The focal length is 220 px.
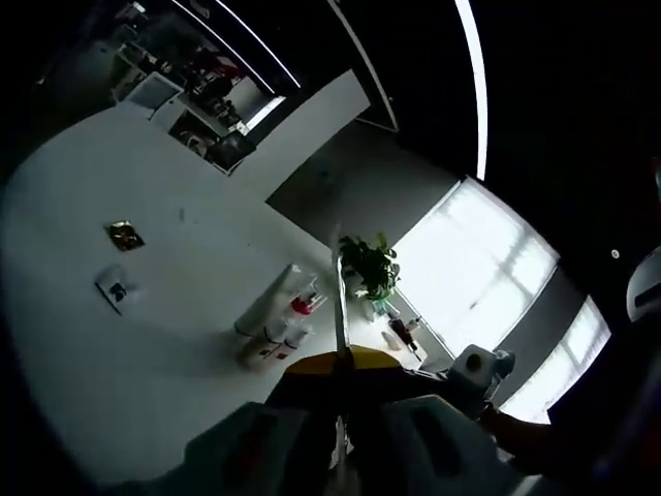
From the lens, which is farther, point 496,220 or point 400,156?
point 400,156

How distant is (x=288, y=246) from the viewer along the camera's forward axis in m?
0.959

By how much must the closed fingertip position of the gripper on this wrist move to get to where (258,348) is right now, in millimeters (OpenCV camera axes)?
(-108, 96, 157)

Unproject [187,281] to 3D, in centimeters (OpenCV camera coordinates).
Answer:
(-26.0, 5.9, 32.0)

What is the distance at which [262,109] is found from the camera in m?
4.946

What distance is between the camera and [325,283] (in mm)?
995

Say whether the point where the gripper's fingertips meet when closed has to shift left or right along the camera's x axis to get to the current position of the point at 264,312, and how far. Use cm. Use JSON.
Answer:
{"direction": "left", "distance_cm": 9.9}

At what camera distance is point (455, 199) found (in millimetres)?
2535

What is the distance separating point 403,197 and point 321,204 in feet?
4.154

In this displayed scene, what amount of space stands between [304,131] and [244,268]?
2687 mm

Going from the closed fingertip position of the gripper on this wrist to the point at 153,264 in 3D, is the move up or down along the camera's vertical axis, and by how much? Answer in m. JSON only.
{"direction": "up", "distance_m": 0.024}

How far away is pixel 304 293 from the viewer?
0.332 metres

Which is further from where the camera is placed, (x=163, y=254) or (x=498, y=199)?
(x=498, y=199)

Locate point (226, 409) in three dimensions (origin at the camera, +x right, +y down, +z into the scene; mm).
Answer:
(-140, 209, 199)

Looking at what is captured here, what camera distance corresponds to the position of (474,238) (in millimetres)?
2259

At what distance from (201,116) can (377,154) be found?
2647mm

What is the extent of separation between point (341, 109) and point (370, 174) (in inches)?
43.14

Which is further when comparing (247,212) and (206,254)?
(247,212)

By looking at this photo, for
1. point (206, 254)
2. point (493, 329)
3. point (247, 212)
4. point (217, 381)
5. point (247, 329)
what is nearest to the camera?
point (217, 381)

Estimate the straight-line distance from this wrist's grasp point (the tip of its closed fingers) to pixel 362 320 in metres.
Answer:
0.921

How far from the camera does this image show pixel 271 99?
4851 millimetres

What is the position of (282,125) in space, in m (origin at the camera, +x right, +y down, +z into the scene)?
(-0.671, -1.580, 2.442)

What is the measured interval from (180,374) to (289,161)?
303.8cm

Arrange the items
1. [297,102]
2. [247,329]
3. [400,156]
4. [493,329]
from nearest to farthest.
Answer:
[247,329] → [493,329] → [297,102] → [400,156]

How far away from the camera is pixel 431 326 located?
7.181 feet

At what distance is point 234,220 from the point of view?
68.6cm

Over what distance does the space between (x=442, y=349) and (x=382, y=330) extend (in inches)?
55.55
